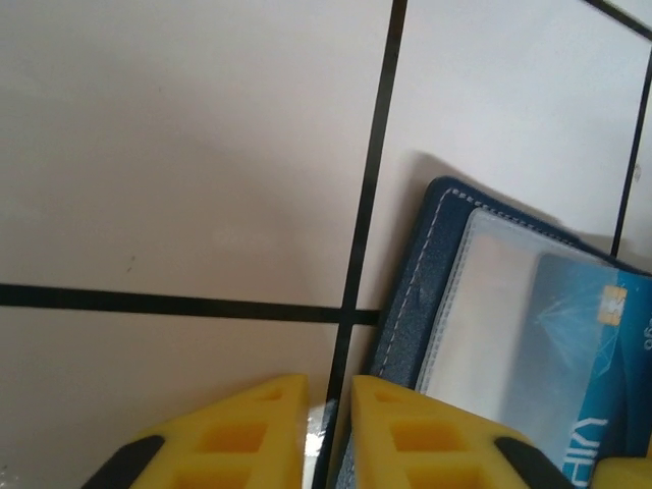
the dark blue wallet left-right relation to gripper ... right
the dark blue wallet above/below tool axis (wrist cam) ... up 7 millimeters
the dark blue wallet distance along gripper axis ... 6 millimeters
